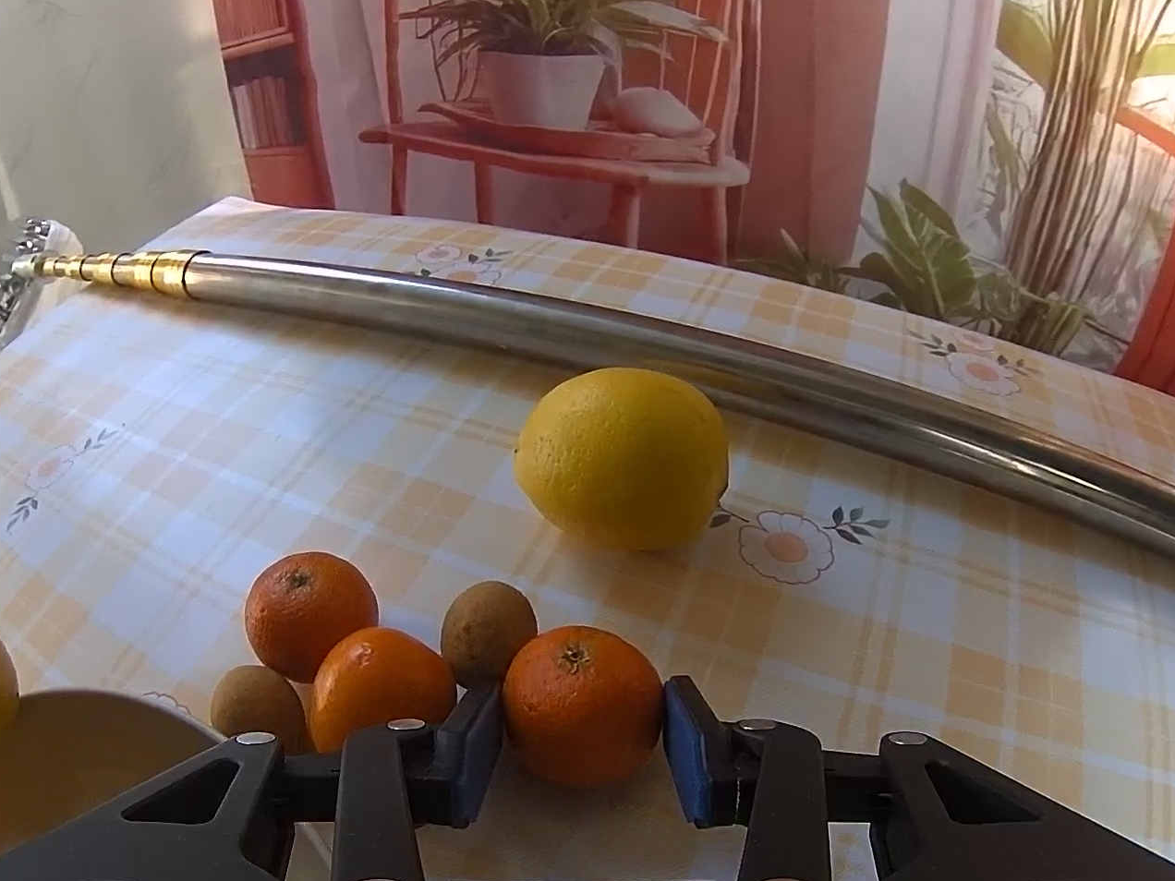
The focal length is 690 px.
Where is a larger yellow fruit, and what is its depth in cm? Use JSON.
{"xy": [622, 452], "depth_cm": 18.1}
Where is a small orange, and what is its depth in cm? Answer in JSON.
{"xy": [580, 697], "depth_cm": 13.2}
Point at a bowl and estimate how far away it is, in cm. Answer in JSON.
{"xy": [78, 748], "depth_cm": 14.5}
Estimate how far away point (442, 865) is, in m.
0.148
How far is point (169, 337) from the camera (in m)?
0.321
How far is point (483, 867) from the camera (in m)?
0.148
